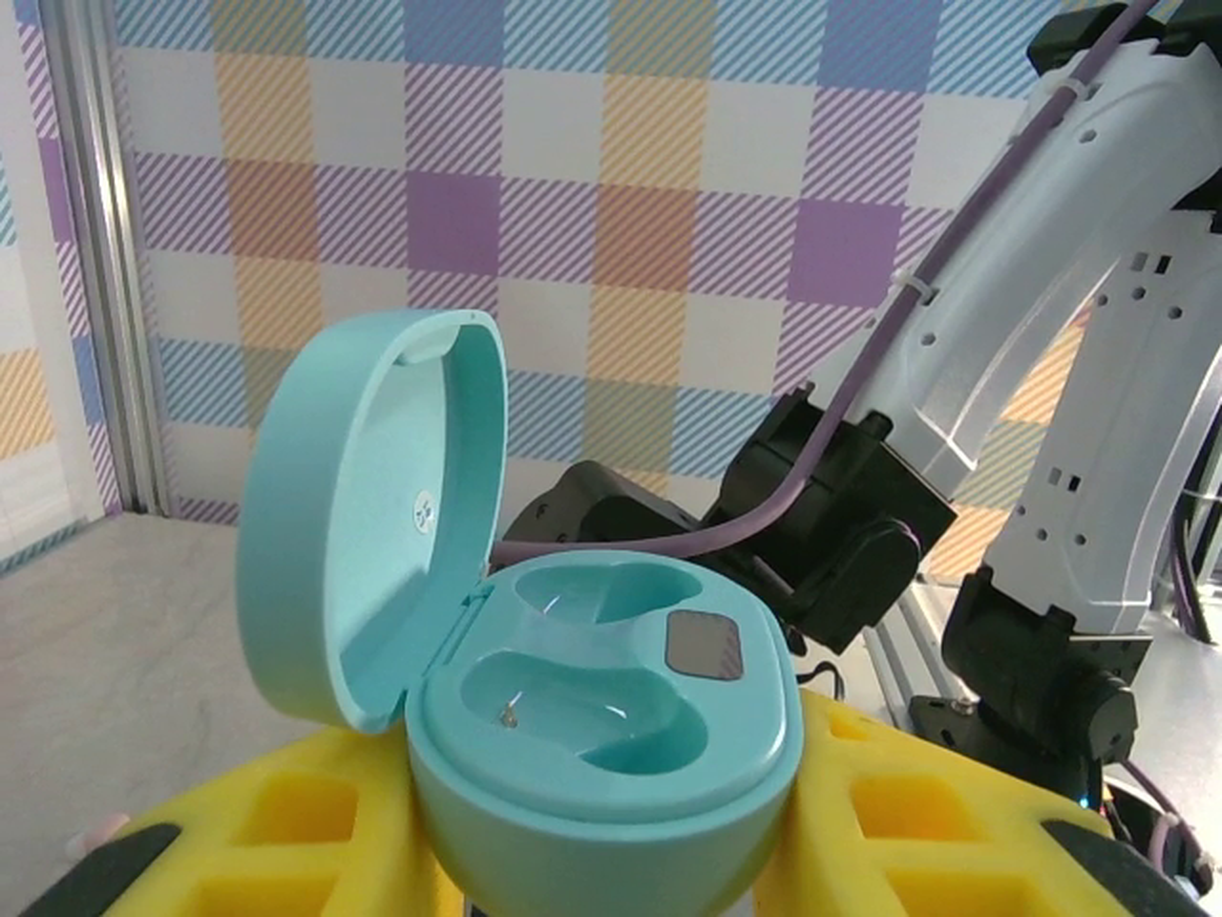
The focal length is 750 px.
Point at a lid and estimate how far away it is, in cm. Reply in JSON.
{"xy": [363, 516], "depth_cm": 8.8}
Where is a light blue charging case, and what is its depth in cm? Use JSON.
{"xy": [611, 719], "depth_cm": 8.2}
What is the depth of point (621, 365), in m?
0.71
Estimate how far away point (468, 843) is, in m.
0.07
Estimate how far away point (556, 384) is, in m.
0.73
